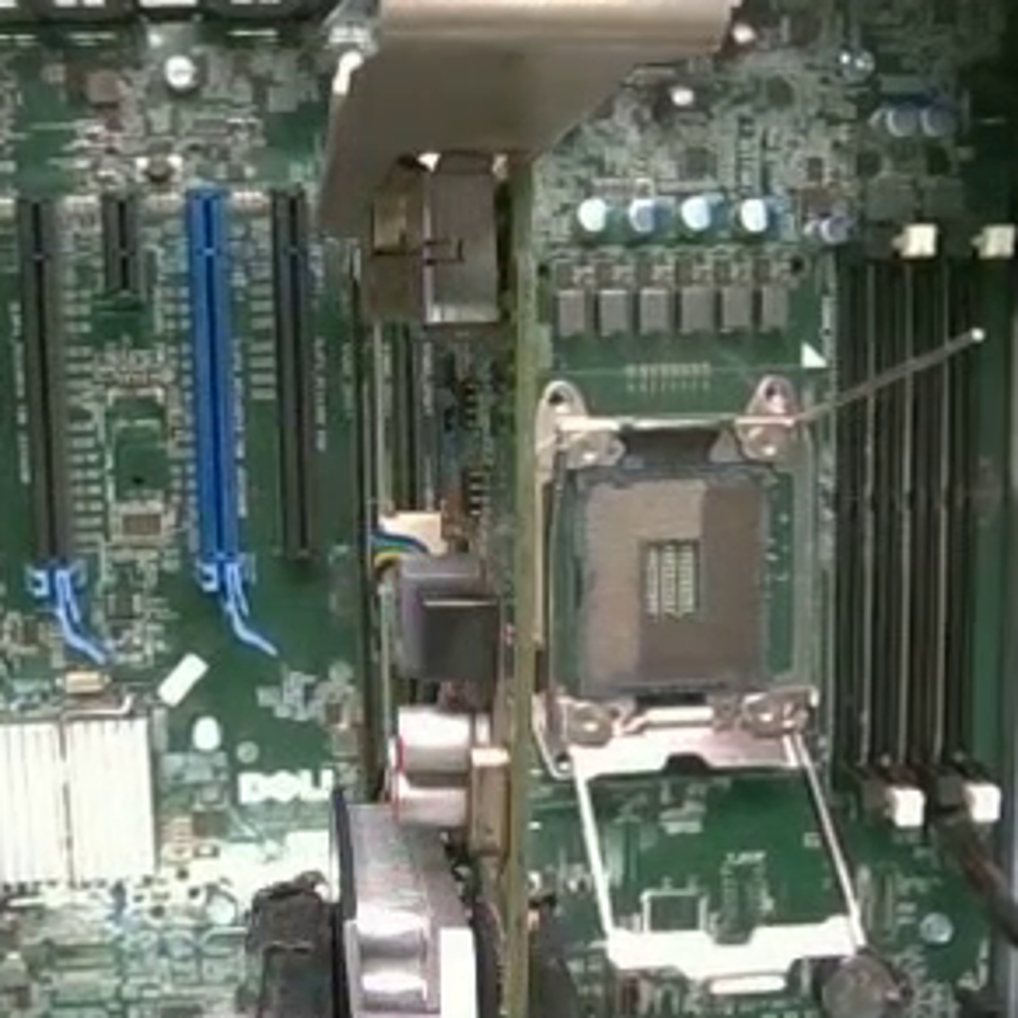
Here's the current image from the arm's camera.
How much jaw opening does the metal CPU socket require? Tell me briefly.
The width across the metal CPU socket works out to 4.9 cm.
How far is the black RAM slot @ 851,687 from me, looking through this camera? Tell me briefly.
In camera coordinates, the black RAM slot @ 851,687 has a depth of 36.1 cm.
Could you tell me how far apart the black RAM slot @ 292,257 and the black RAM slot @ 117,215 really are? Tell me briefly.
Straight-line distance, the black RAM slot @ 292,257 to the black RAM slot @ 117,215: 4.3 cm.
